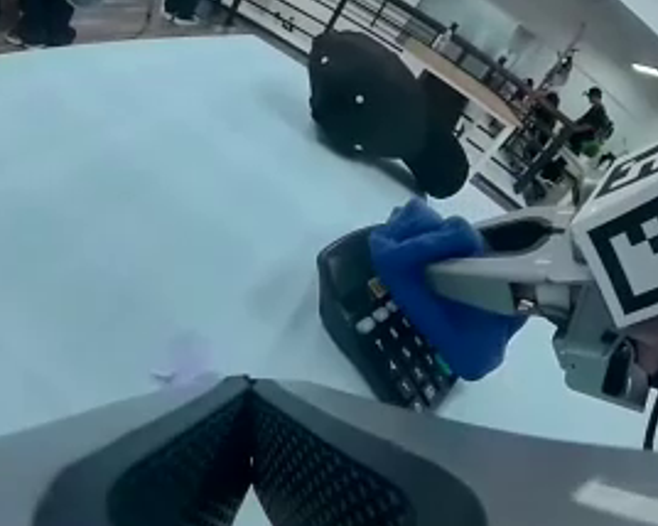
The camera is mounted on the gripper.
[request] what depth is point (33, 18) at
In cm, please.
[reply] 120.0 cm.
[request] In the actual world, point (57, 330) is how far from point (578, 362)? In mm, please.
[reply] 293 mm.
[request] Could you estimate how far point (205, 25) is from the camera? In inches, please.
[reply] 105.0 in.
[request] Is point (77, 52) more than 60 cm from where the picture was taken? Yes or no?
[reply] No.
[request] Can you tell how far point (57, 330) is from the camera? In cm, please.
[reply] 16.2 cm.
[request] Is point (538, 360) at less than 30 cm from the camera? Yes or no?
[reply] No.
